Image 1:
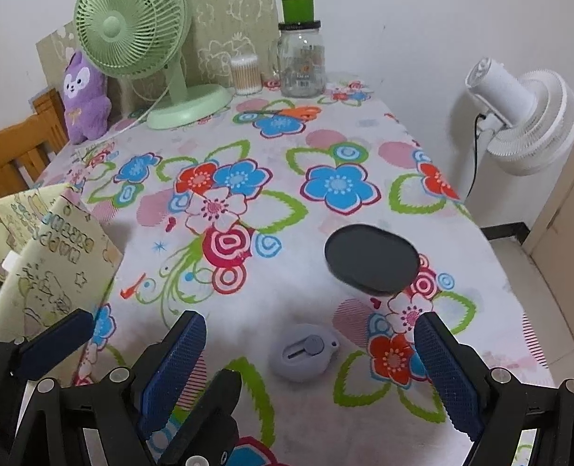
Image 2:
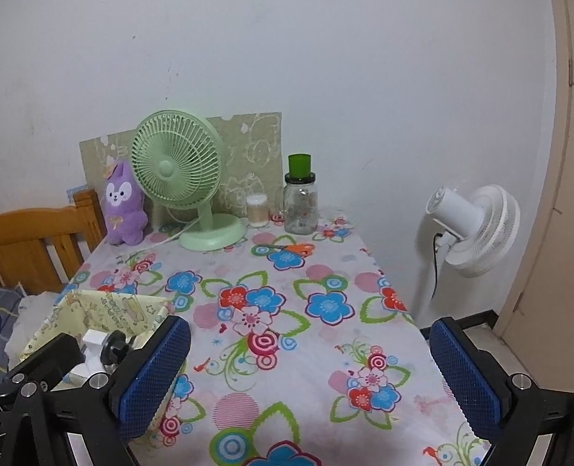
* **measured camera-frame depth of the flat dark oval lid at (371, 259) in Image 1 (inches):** 8
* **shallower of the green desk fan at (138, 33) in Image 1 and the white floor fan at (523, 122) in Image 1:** green desk fan
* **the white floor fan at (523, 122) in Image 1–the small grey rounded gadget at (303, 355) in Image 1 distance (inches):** 25
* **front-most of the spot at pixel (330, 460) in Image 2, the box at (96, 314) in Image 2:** spot at pixel (330, 460) in Image 2
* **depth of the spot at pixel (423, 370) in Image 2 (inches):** 13
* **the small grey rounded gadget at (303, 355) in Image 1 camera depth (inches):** 7
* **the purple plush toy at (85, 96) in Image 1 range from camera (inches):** 18
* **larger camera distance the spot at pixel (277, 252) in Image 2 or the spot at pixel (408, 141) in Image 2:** spot at pixel (408, 141) in Image 2
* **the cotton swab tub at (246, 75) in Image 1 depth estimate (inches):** 19
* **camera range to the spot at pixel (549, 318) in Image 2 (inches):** 32
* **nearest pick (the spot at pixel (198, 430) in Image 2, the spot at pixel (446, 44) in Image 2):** spot at pixel (198, 430) in Image 2
